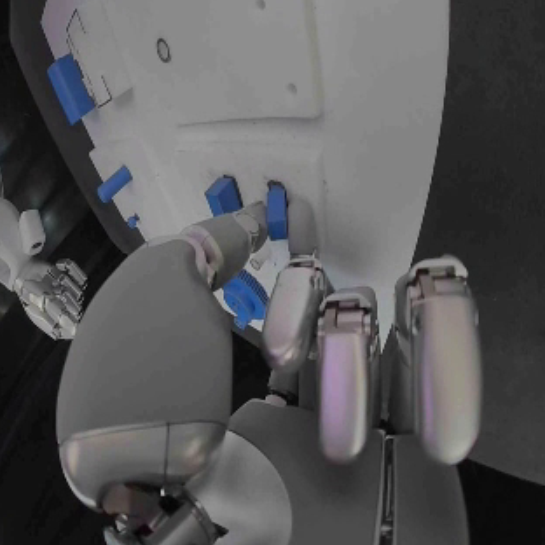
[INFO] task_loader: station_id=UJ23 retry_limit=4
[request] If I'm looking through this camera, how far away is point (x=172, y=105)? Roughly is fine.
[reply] Point (x=172, y=105) sits about 5 inches away.
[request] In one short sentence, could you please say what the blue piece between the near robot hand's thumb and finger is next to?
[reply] It is next to another blue block.
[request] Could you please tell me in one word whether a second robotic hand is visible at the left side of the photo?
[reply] Yes
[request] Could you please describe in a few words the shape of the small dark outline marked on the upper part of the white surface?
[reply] A small ring or oval
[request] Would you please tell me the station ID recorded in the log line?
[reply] UJ23
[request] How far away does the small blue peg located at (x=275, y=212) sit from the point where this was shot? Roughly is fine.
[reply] Its depth is about 5 inches.
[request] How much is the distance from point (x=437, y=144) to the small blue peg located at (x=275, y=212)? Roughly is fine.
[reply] approx 3 inches
